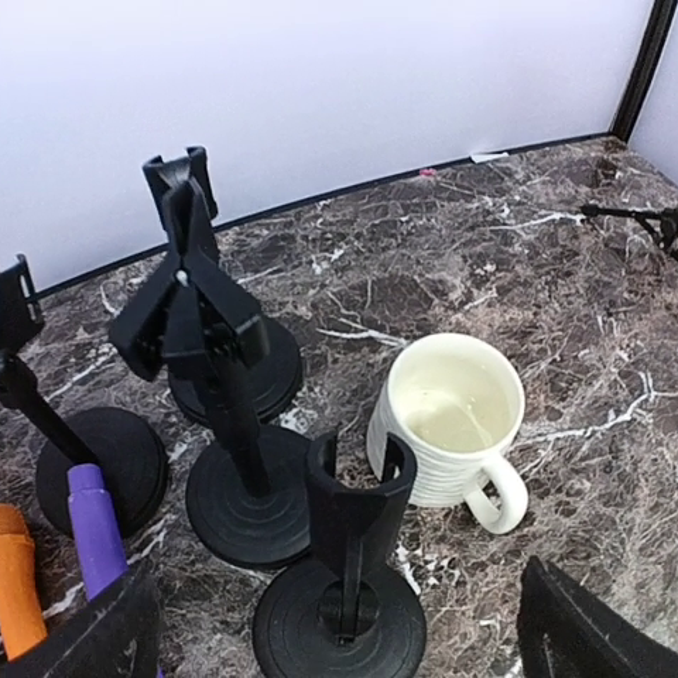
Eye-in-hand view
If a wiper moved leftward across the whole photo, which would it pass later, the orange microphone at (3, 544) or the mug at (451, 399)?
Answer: The orange microphone
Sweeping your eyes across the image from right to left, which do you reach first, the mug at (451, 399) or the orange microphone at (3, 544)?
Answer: The mug
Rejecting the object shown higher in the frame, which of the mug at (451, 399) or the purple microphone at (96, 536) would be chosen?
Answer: The purple microphone
